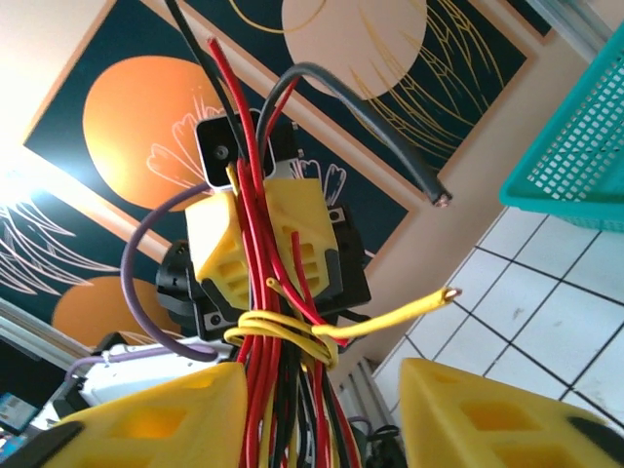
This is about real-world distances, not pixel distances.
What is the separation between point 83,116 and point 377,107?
504mm

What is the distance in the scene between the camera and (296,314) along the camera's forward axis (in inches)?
5.63

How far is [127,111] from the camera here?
64.3 centimetres

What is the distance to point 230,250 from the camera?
147 millimetres

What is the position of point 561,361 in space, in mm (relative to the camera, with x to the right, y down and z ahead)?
(268, 133, 410)

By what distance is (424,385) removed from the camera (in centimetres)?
7.4

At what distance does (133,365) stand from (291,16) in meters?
0.583

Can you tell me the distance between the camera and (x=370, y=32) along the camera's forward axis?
66.4 cm

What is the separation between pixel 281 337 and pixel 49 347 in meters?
0.746

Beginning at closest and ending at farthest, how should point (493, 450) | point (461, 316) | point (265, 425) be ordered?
point (493, 450) < point (265, 425) < point (461, 316)

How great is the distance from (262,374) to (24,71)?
73.2 centimetres

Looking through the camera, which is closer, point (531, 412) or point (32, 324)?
point (531, 412)

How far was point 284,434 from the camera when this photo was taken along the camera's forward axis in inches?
5.03

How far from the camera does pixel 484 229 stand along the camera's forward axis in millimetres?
688

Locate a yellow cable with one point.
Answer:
[283, 333]

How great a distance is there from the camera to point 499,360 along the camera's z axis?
0.480 m

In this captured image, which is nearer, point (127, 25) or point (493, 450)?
point (493, 450)

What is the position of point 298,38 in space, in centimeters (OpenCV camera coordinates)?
(-2.2, -34.0, 65.3)
